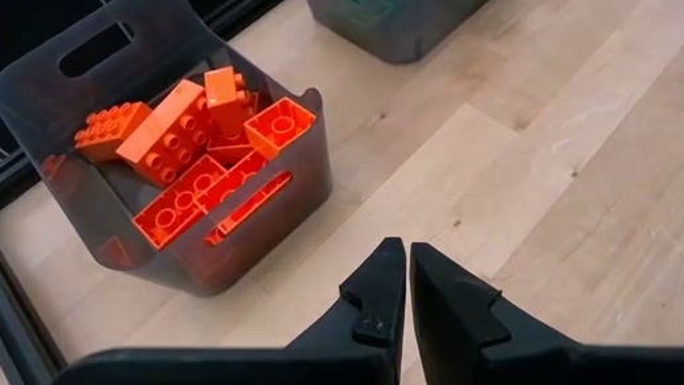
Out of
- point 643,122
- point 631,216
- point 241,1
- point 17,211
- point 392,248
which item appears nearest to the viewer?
point 392,248

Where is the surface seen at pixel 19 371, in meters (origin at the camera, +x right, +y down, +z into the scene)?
(-0.185, 0.103, 0.253)

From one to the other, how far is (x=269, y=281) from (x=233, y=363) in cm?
24.5

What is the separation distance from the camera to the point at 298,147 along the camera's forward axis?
0.747 ft

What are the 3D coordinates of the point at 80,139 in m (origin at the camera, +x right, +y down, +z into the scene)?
(-0.192, -0.039, 0.323)

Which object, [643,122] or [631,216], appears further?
[643,122]

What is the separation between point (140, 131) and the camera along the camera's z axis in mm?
271

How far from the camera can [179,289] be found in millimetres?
254

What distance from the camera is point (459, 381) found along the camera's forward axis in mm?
65

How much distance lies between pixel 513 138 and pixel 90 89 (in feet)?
1.029

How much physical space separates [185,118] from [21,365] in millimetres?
173

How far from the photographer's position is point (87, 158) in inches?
13.08

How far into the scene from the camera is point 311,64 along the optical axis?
0.361 m

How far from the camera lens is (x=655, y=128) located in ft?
0.907

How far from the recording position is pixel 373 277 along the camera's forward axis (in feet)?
0.268

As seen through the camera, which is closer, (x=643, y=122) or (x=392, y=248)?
(x=392, y=248)

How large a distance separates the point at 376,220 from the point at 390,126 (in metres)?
0.077

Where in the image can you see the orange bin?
[150,107]
